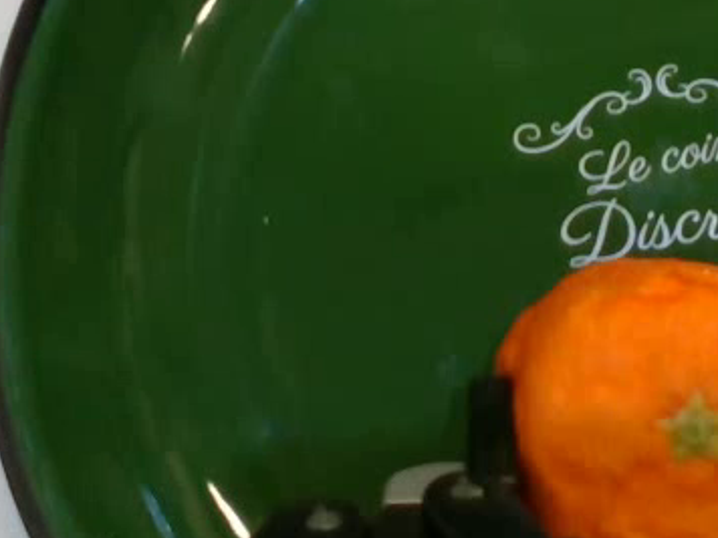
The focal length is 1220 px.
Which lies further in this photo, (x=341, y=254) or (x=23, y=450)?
(x=341, y=254)

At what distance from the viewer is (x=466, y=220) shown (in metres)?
0.224

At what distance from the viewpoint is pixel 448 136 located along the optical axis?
226mm

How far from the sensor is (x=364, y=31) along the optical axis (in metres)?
0.230

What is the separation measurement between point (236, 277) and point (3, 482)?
57mm

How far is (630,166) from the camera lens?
0.726 feet

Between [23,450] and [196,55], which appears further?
[196,55]

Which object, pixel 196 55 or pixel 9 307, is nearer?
pixel 9 307

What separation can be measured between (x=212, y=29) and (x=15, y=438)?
8.1 cm

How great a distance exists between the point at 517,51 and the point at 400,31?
23 millimetres

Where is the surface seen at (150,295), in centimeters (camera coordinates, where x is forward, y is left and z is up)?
(22.4, 3.7, -0.5)

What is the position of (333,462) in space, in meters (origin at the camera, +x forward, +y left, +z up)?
(0.220, 0.004, -0.035)

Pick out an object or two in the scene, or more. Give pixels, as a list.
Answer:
- orange [698,438]

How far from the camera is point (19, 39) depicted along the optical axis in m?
0.212

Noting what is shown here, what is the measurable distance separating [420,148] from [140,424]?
0.070 m

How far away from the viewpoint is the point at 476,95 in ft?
0.744

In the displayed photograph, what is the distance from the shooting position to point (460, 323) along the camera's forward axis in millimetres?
221

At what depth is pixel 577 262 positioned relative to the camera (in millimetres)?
219
